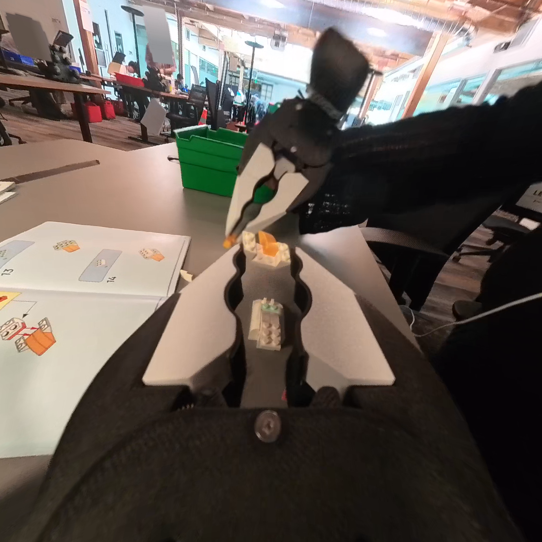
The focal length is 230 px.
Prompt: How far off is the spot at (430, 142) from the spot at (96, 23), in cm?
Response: Estimated: 770.9 centimetres.

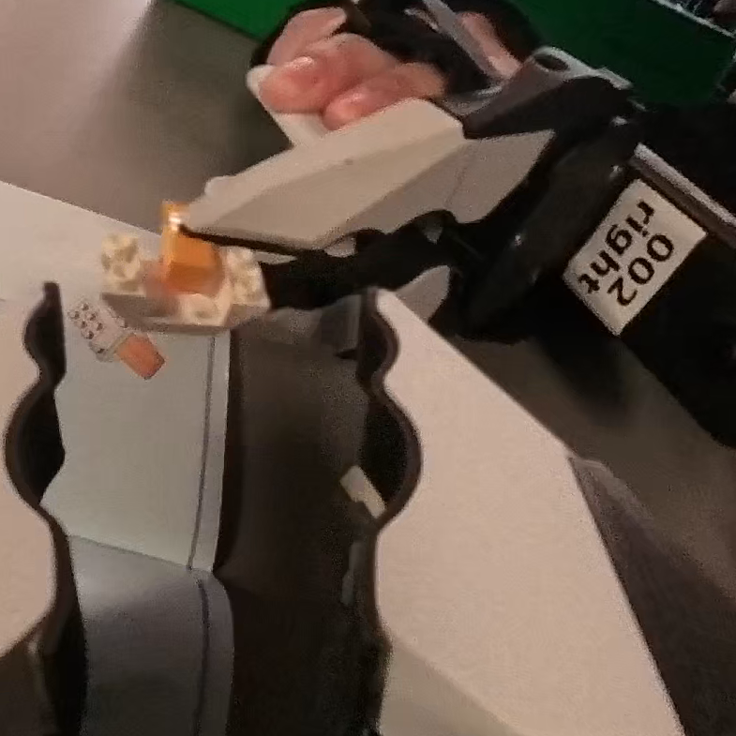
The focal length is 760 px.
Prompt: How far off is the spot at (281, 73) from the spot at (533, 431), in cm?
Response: Estimated: 11.2 centimetres.

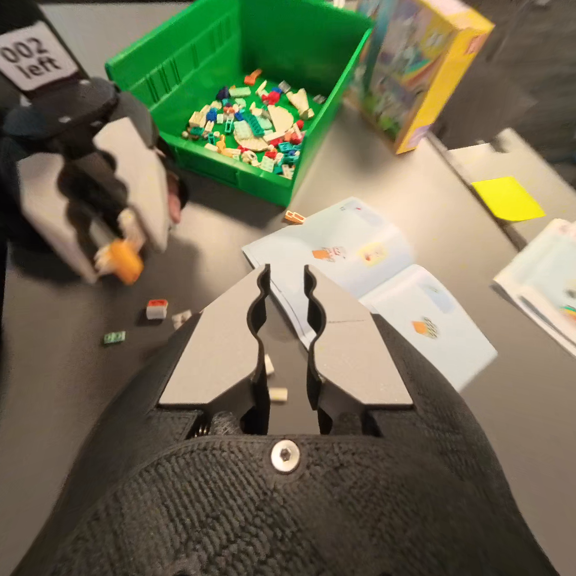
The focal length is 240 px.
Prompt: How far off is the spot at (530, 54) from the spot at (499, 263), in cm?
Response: Estimated: 350.9 centimetres.

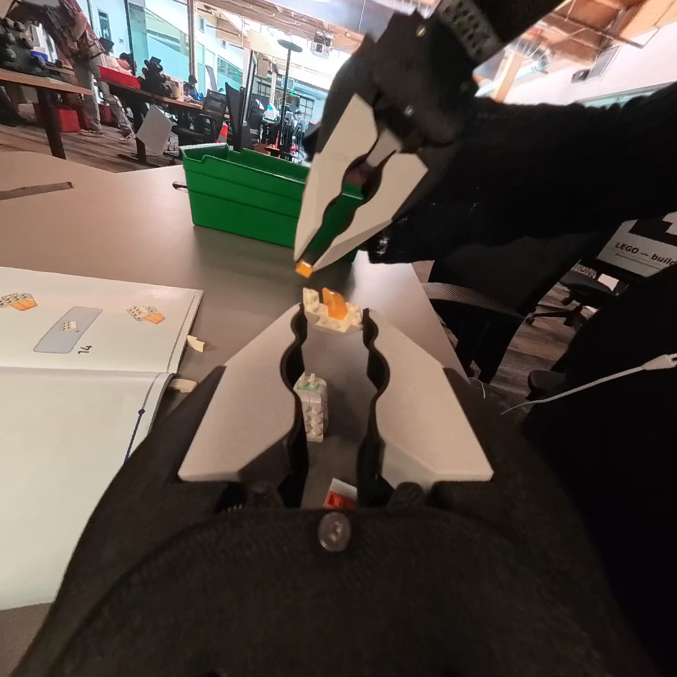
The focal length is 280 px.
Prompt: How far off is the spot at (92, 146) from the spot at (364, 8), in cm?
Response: Estimated: 450.0 centimetres.

